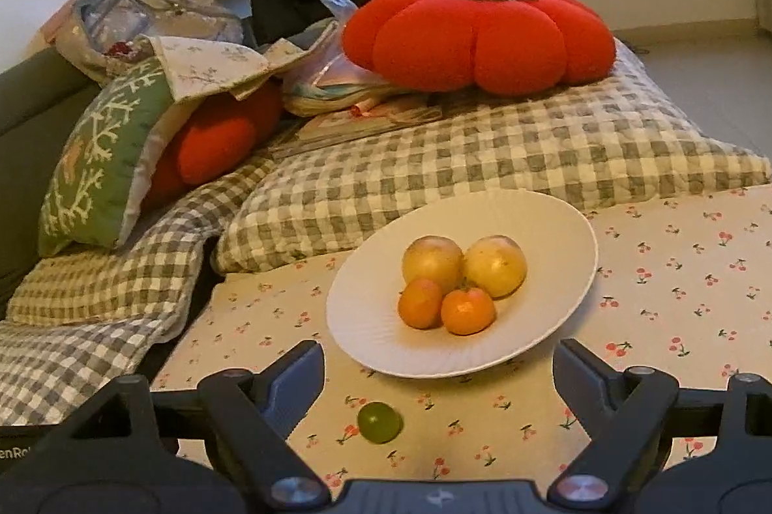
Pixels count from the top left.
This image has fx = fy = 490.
[INFO] 3D dist the green fruit at (x=378, y=420) to the white plate at (x=552, y=232): 20.0 cm
[INFO] camera depth of the white plate: 38.5 cm
[INFO] estimated width of the green fruit: 2.9 cm
